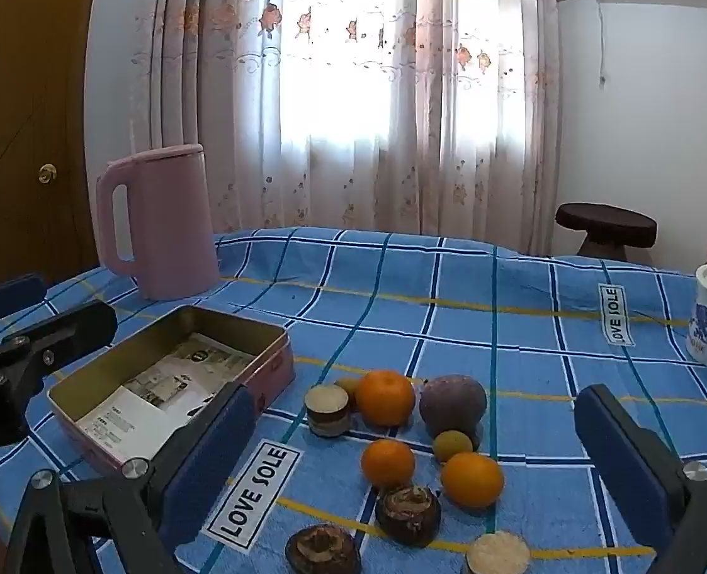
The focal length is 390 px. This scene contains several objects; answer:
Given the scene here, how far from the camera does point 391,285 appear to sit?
1.682 feet

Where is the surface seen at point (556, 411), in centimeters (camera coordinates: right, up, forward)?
(16.7, -10.7, 28.1)

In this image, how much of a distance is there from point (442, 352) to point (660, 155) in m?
2.378

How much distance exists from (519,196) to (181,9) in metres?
1.958

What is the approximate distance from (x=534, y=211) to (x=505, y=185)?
0.363 metres

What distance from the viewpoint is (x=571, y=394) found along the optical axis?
29.9cm

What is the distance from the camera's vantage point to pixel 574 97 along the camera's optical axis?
2.043m

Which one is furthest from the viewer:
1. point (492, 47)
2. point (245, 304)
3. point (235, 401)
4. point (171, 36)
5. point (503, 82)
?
point (503, 82)

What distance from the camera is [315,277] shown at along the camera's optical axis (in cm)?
55.4

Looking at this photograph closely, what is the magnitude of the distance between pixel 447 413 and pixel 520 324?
208 millimetres

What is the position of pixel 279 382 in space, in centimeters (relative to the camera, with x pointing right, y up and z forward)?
(-6.8, -8.5, 33.7)

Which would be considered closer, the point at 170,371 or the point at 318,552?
the point at 318,552

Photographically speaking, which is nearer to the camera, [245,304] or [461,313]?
[461,313]

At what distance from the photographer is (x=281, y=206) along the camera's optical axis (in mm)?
1262

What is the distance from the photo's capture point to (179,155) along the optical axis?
485 mm

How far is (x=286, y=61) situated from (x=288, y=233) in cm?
82.9

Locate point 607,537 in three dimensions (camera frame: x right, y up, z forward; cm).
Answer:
(14.7, -15.8, 16.1)

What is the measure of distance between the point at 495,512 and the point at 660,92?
2.600m

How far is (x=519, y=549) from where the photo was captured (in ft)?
0.500

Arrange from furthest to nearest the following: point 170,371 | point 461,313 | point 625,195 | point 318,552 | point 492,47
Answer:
point 625,195 → point 492,47 → point 461,313 → point 170,371 → point 318,552

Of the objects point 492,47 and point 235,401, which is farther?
point 492,47

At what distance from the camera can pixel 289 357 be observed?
0.352 metres

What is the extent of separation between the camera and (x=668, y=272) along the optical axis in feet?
1.305
